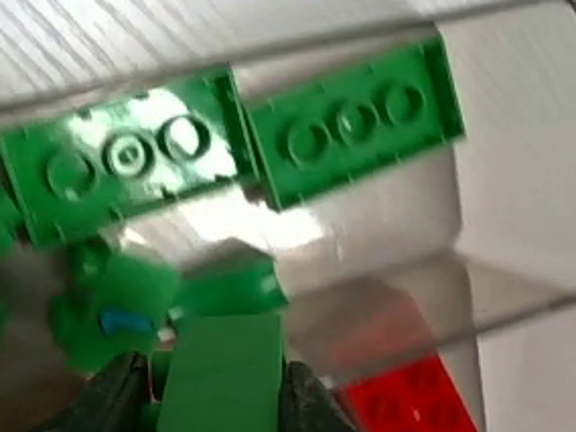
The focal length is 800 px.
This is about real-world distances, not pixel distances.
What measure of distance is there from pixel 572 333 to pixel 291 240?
12.1cm

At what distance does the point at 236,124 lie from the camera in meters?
0.213

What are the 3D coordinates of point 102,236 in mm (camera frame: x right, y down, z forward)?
(-50, 6, 214)

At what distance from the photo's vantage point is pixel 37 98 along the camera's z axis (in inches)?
8.28

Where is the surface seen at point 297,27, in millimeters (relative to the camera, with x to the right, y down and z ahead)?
(2, -54, 236)

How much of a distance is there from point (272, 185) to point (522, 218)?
0.104 meters

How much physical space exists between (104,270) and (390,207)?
3.94 inches

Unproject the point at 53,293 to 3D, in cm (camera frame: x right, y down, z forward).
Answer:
(-6.5, 2.1, 21.6)

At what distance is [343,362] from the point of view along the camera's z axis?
22.2 cm

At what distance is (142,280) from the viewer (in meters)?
0.198

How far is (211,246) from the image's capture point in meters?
0.235

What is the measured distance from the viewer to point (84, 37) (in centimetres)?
21.3

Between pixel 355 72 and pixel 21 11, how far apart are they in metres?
0.091

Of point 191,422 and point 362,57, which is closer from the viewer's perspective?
point 191,422

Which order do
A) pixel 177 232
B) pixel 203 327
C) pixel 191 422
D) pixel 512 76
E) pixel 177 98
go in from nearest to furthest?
pixel 191 422
pixel 203 327
pixel 177 98
pixel 177 232
pixel 512 76

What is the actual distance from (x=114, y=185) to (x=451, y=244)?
118 millimetres

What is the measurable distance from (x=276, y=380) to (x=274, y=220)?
11.6 centimetres

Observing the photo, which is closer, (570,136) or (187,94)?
(187,94)

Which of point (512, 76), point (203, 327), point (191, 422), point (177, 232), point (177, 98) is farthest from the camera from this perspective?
point (512, 76)

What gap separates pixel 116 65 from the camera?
0.713ft

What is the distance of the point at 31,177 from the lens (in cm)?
19.7

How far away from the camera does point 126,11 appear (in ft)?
0.710

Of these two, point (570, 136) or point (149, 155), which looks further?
point (570, 136)
